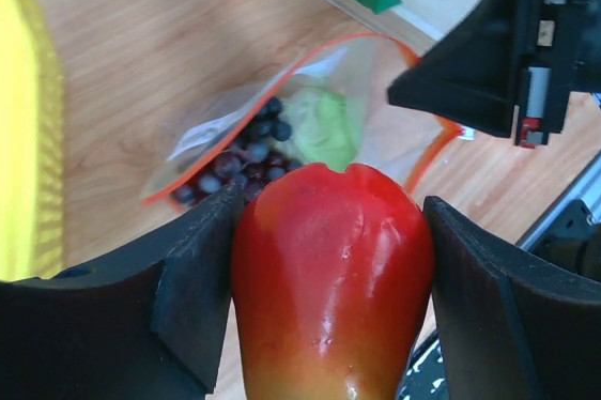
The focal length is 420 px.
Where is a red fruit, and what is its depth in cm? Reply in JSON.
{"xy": [332, 283], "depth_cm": 9.9}
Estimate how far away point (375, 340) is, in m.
0.099
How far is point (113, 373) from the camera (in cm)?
6.5
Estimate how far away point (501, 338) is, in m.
0.076
